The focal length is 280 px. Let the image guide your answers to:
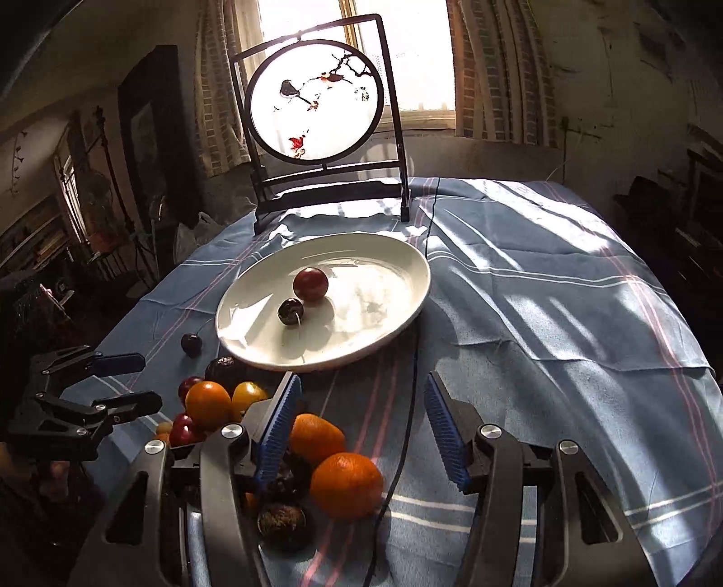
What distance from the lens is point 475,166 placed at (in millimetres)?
1008

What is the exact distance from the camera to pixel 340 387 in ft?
0.78

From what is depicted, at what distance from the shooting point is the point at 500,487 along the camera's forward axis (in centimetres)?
5.2

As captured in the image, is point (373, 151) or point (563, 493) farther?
point (373, 151)

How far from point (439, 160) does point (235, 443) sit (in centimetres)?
126.2

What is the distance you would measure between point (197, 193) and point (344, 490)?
72.20 inches

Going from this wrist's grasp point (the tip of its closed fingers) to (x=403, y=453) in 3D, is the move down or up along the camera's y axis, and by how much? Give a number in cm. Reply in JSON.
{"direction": "down", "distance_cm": 6.8}

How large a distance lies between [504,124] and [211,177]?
1311 millimetres

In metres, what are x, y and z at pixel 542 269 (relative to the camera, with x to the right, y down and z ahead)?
(0.247, -0.052, 0.328)

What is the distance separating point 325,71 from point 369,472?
64.9 cm

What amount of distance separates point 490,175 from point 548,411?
1122mm

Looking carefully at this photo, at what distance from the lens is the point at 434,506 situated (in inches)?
5.32

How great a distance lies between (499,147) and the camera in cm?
91.4

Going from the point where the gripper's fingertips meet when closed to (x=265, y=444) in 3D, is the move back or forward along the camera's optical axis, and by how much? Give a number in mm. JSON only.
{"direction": "back", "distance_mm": 55}

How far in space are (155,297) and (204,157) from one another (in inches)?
39.02

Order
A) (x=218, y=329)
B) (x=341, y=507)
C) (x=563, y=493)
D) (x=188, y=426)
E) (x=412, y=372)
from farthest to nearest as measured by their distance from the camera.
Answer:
(x=218, y=329) > (x=412, y=372) > (x=188, y=426) > (x=341, y=507) > (x=563, y=493)

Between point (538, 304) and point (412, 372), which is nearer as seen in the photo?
point (412, 372)

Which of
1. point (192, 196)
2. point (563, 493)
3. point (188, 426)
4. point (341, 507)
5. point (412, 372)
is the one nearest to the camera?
point (563, 493)

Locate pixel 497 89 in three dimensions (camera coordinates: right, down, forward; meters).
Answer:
(0.484, -0.789, 0.684)

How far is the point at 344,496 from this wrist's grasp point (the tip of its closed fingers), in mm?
71

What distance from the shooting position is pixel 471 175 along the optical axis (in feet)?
3.42

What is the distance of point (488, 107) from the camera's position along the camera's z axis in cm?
73.8

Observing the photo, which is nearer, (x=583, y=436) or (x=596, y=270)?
(x=583, y=436)

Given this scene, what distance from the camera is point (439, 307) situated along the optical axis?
298 mm

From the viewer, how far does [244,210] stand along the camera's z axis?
1238mm

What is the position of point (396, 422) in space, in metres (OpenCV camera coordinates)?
(0.025, 0.089, 0.202)

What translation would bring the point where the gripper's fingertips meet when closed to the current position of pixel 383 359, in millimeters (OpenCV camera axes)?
(17, 12, 126)
